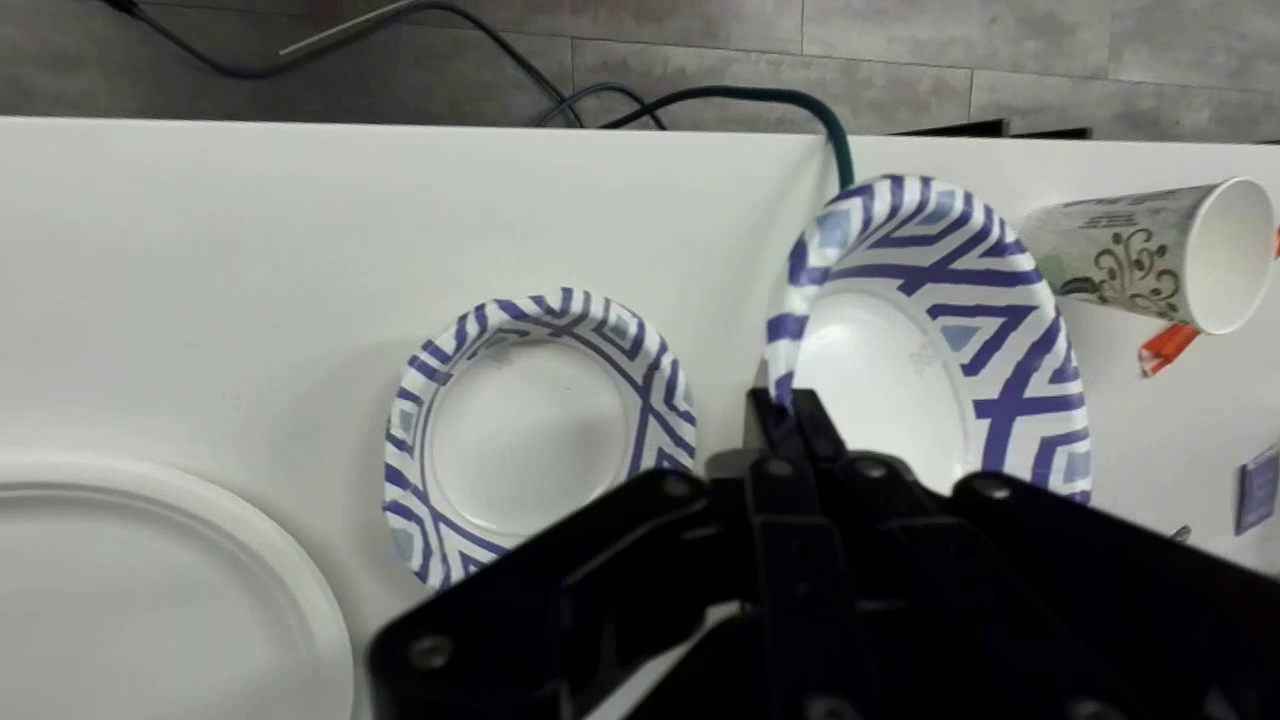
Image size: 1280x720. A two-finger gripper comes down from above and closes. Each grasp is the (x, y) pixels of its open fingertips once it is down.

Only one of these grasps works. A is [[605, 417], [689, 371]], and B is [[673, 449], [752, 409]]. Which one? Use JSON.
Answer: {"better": "A", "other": "finger_hits_object"}

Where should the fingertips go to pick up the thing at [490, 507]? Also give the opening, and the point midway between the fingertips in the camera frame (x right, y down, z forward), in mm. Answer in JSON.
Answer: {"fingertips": [[453, 278], [499, 369]], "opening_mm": 46, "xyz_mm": [-76, -17, 329]}

